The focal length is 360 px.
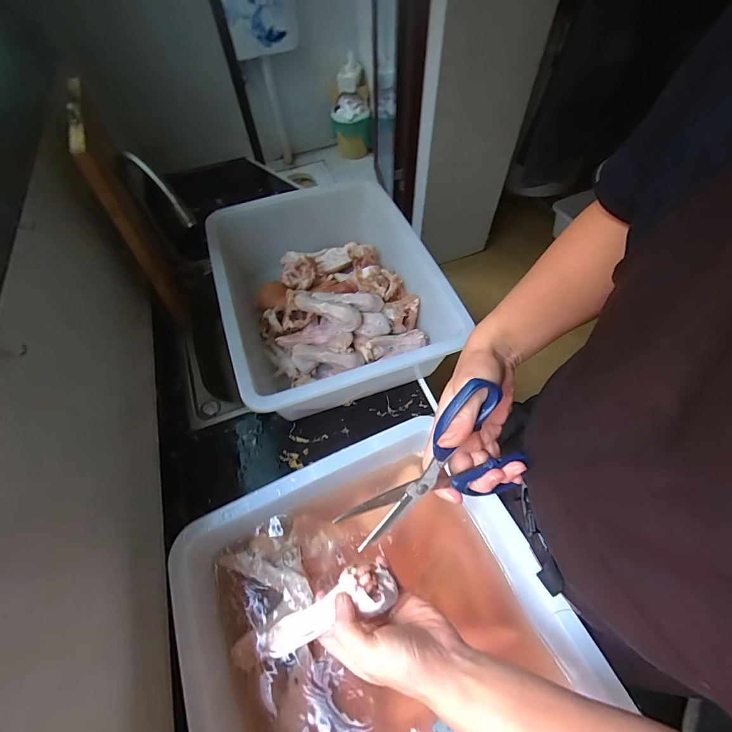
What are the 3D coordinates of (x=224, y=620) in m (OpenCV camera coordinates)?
(-0.165, 0.295, 0.423)

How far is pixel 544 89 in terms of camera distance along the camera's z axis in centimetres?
99.5

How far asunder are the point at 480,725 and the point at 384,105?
1.88 meters

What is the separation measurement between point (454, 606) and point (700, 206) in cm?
46.0

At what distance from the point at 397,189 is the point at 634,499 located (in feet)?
4.79

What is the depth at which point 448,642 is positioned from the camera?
0.31 metres

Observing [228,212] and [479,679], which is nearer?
[479,679]

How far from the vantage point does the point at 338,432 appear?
649 millimetres

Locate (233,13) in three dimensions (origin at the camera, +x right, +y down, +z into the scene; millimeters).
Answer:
(-394, -1048, 1080)

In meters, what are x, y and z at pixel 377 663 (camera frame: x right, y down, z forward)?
(0.009, 0.234, 0.287)

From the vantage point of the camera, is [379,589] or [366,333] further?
[366,333]

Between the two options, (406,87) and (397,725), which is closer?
(397,725)

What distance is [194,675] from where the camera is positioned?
1.258 ft

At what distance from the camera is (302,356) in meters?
0.65

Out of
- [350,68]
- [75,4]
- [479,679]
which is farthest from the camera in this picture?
[350,68]

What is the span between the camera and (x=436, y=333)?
723mm

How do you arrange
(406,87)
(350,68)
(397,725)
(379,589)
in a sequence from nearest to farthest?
(379,589), (397,725), (406,87), (350,68)

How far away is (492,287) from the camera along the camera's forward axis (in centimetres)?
191.7

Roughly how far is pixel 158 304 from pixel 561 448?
0.71 m

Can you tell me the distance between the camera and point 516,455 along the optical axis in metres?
0.34

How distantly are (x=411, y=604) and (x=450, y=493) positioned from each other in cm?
12.3

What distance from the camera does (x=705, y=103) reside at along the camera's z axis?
232 millimetres

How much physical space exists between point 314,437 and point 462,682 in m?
0.42
